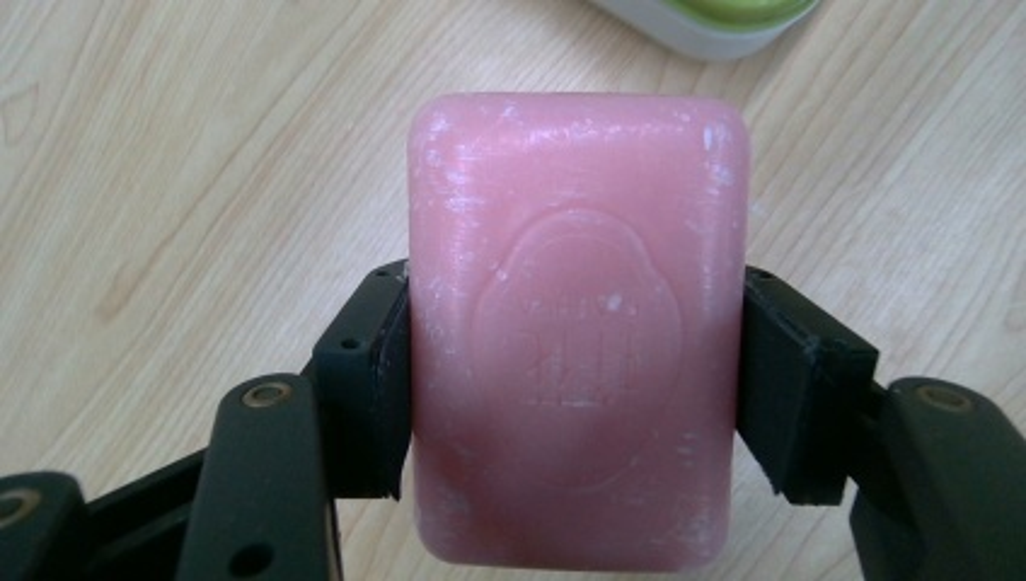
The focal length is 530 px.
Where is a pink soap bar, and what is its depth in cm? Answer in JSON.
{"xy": [579, 190], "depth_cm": 6.8}
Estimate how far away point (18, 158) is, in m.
0.163
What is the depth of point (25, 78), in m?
0.160
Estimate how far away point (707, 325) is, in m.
0.070
